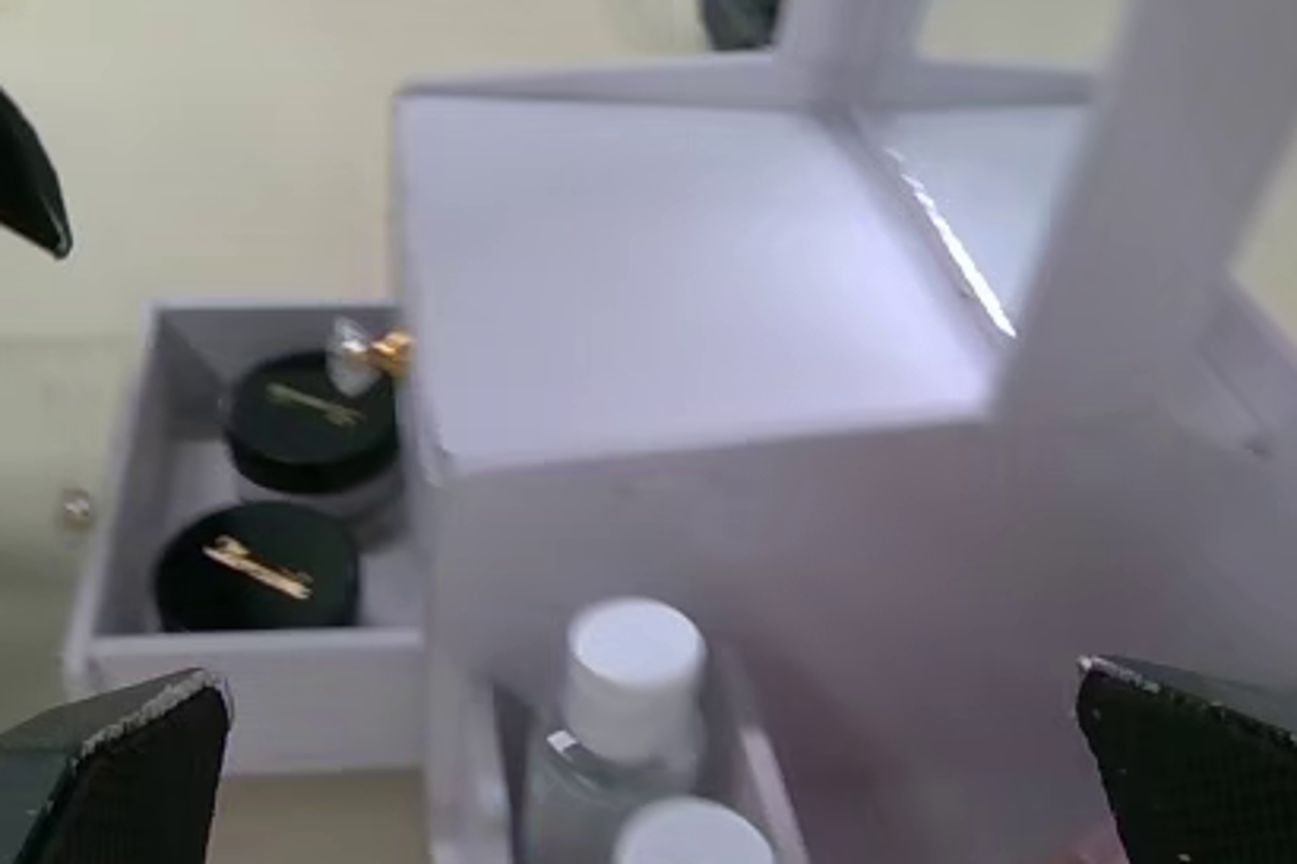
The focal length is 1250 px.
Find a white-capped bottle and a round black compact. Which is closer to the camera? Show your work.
White-capped bottle: pixel (618, 745), depth: about 24.5 cm
Round black compact: pixel (267, 561), depth: about 33.4 cm
Depths: 24.5 < 33.4
Closer: white-capped bottle
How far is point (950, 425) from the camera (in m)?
0.27
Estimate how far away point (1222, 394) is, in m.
0.28
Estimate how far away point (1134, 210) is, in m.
0.24
